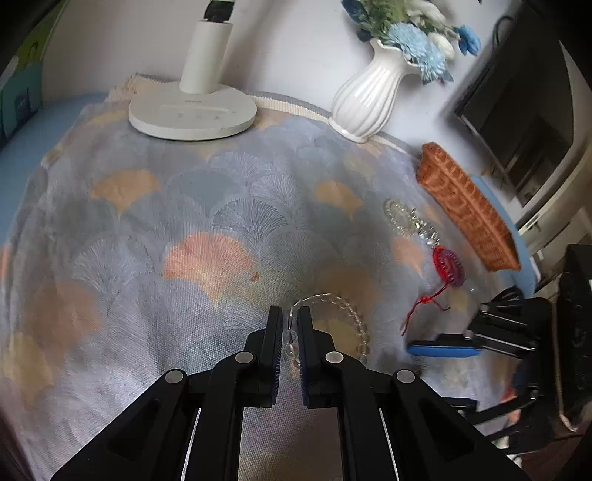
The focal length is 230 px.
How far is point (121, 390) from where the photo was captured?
72mm

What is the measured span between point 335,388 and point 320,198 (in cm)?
17.1

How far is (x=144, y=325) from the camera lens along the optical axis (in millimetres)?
96

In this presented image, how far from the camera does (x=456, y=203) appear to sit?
30.9cm

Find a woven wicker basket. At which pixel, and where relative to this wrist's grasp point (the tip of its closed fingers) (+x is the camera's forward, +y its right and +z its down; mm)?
[466,207], offset (162, 291, -111)

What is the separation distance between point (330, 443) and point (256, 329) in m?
0.08

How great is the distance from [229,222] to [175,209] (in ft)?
0.13

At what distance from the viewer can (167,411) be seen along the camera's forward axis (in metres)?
0.05

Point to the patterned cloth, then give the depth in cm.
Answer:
[184,207], 14.6 cm

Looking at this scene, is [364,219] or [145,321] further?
[364,219]

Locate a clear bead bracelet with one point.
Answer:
[343, 315]

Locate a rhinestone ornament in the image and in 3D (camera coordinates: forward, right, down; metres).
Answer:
[411,221], at (0.258, 0.151, -0.039)

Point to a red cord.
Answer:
(449, 266)

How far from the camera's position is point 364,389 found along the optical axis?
61 millimetres

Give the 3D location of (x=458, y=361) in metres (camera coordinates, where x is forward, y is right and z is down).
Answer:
(0.163, 0.166, 0.108)

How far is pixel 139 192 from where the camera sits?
0.448 feet

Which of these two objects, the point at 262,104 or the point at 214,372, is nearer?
the point at 214,372

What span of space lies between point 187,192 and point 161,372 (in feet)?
0.40

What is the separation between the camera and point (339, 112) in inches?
11.67

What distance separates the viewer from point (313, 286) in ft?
0.49

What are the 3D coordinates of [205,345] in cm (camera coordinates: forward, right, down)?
(10.5, -4.4, 4.7)

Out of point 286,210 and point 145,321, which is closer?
point 145,321
